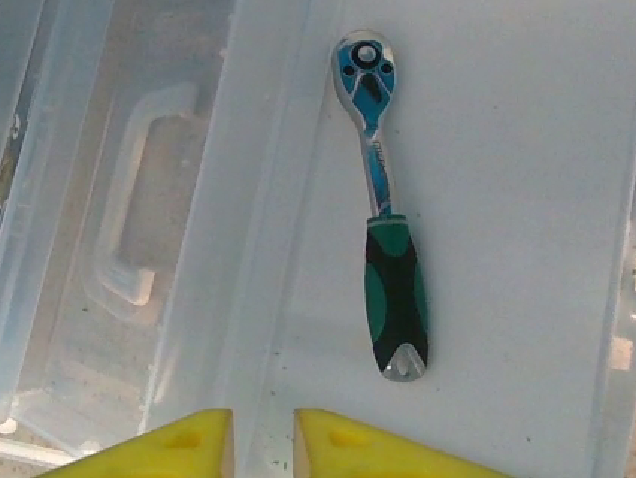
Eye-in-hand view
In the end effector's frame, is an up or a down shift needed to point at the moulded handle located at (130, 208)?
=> Down.
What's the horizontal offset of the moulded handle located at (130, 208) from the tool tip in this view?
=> 79 mm to the left.
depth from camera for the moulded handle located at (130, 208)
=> 361 mm.
